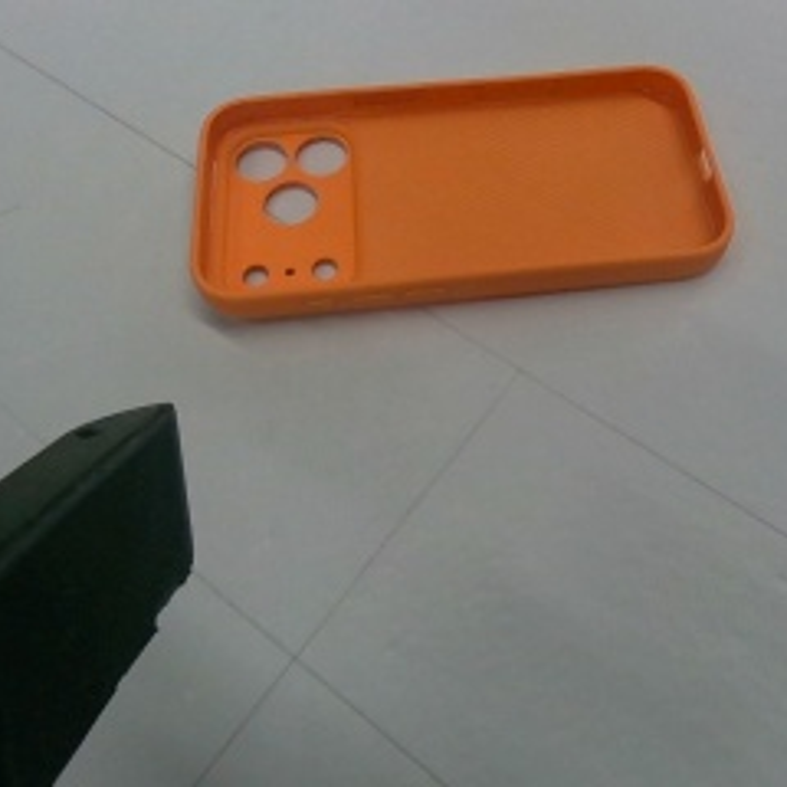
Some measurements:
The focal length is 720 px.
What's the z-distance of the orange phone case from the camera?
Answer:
22.1 centimetres
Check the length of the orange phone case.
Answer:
15.8 centimetres
